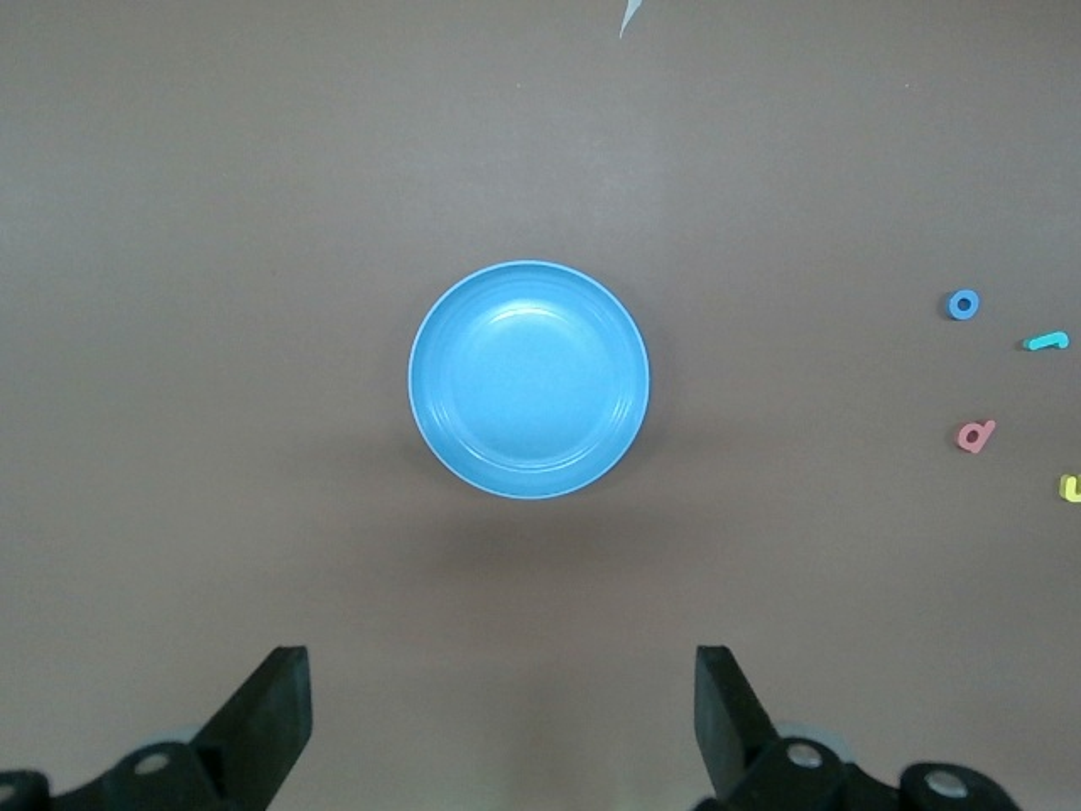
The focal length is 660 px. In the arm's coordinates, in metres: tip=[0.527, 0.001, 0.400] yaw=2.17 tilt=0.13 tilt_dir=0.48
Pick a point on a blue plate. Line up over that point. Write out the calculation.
Blue plate: at (527, 362)
Where the gripper would land: (540, 386)
Offset right in the picture ≈ -0.010 m
Offset up in the picture ≈ 0.021 m
Picture right, in the arm's axes = (cos(yaw), sin(yaw)) = (cos(2.17), sin(2.17)) = (-0.564, 0.826)
Picture up, in the arm's axes = (-sin(yaw), cos(yaw)) = (-0.826, -0.564)
Move = offset right × picture right + offset up × picture up = -0.010 × (-0.564, 0.826) + 0.021 × (-0.826, -0.564) = (-0.012, -0.020) m
Goal = tip + move = (0.527, 0.001) + (-0.012, -0.020) = (0.515, -0.019) m
Length of the move = √((-0.012)² + (-0.020)²) = 0.023 m
Lined up already (within 0.02 m)? 0.023 ≥ 0.02, so no
